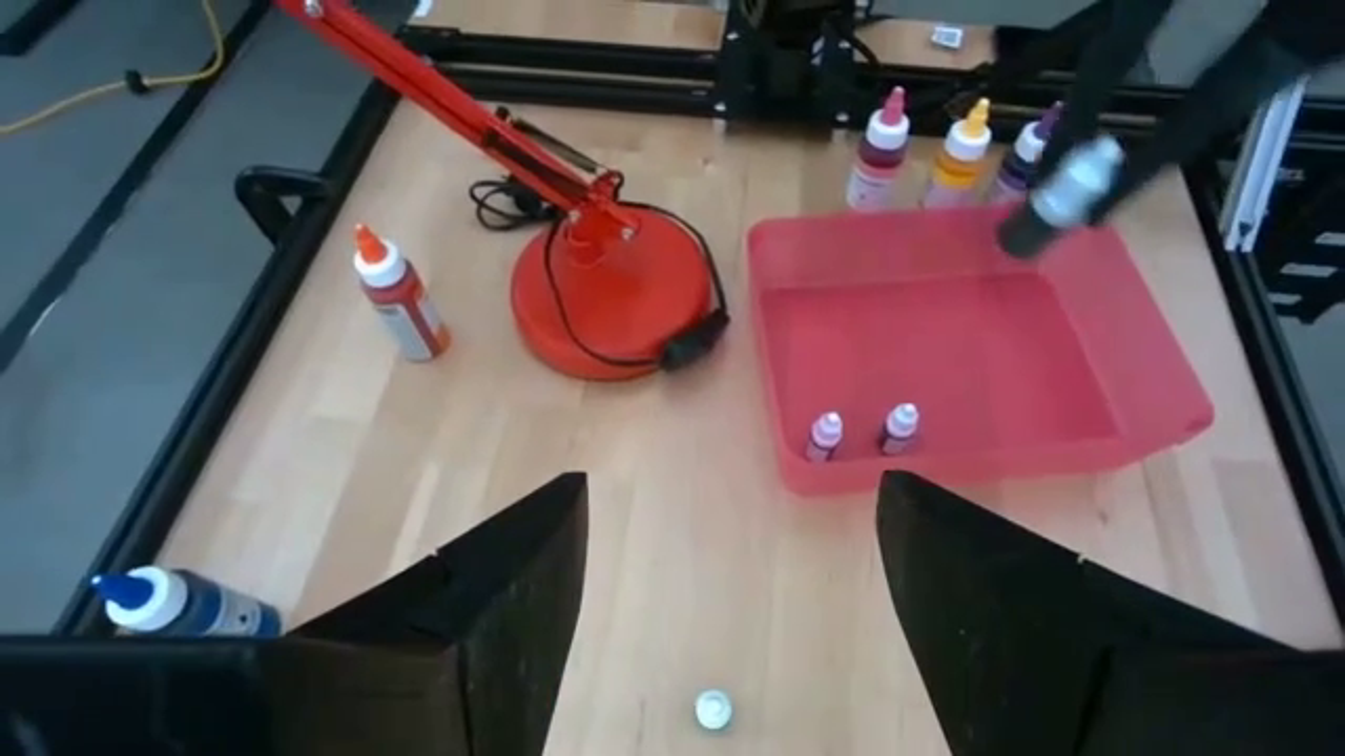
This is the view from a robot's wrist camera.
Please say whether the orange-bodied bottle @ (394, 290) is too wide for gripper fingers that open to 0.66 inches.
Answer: Yes.
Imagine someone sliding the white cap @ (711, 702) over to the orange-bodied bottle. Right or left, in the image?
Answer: Left.
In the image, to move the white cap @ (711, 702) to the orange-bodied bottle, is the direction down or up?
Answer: Up.
